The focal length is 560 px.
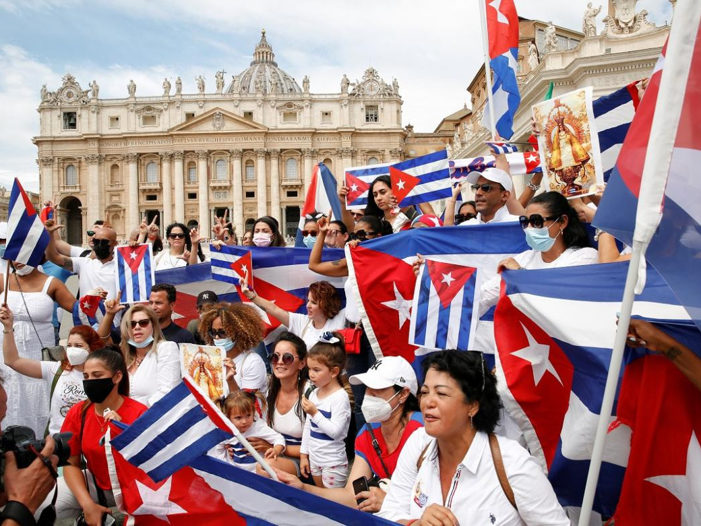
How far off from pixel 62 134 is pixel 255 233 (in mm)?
61389

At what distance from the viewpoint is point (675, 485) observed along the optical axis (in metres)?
1.96

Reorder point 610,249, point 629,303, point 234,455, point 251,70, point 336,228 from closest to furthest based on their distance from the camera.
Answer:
point 629,303
point 610,249
point 234,455
point 336,228
point 251,70

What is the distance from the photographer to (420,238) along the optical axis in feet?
14.8

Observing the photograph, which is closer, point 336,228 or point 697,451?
point 697,451

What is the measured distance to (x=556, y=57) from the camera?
73.3ft

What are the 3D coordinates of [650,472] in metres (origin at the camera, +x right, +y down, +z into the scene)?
(1.08, 0.75, 2.00)

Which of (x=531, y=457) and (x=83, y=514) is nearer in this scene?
(x=531, y=457)

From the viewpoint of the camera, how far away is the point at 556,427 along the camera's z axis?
8.45 ft

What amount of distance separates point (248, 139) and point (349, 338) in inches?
2206

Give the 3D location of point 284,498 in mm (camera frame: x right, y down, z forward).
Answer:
(-308, 1088, 2573)

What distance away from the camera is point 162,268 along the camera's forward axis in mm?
6463

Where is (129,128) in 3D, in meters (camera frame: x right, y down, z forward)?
(-23.39, -14.20, 58.63)

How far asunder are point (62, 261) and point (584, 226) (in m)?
4.94

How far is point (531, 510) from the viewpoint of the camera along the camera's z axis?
6.68ft

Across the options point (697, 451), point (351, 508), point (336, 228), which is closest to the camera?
point (697, 451)

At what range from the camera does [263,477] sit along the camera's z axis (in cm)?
263

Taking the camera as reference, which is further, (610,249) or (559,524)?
(610,249)

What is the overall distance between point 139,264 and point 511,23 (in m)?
4.35

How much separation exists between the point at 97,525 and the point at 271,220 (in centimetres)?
363

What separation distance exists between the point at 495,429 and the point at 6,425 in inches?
153

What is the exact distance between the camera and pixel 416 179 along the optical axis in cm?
548

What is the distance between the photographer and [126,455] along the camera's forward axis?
277 cm
